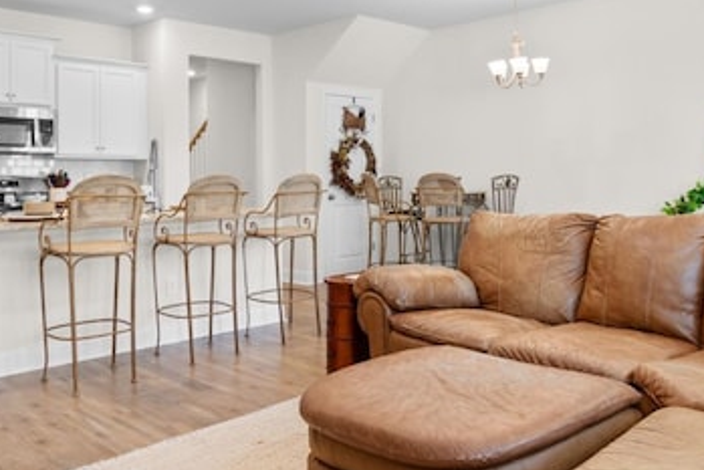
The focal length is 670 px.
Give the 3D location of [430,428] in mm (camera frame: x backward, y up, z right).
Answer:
(-1727, -478, 200)

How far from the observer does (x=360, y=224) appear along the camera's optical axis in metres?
7.79

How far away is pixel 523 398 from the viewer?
1920 millimetres

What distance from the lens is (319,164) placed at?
23.8 feet

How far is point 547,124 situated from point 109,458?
481 cm

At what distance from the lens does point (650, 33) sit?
17.8 ft

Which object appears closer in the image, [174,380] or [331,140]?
[174,380]

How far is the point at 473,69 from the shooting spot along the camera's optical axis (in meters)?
6.85

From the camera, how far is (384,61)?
7.32m

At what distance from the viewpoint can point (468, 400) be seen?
1909 millimetres

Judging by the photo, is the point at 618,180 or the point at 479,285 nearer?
the point at 479,285

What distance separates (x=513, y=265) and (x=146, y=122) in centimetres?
480

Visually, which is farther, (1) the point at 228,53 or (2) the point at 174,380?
(1) the point at 228,53

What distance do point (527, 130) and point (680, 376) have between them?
458 centimetres

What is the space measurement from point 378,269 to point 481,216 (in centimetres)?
67

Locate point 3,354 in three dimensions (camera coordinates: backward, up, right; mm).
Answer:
(-3997, -666, -1999)

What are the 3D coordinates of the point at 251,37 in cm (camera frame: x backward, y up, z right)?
(-724, 220, -111)

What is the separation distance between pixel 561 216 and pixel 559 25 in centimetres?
353

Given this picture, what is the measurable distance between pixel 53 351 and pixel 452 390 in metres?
3.08

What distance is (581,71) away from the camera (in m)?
5.90

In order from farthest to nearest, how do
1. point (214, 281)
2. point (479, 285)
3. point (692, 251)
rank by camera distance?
1. point (214, 281)
2. point (479, 285)
3. point (692, 251)

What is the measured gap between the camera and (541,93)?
20.5 feet

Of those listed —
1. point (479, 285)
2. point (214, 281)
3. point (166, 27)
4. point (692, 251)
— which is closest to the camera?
point (692, 251)
